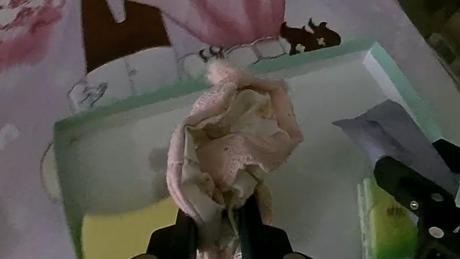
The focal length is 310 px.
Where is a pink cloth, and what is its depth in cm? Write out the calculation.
Position in the image: (225, 149)
Edge pixels: (199, 234), (259, 79)
Size in the image = sqrt((259 - 199)^2 + (234 - 79)^2) = 166 px
Real size ≈ 6.2 cm
Depth = focal length * real size / size in the image = 310 * 6.2 / 166 = 11.6 cm
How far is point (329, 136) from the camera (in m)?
0.238
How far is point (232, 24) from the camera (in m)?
0.290
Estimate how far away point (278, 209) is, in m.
0.205
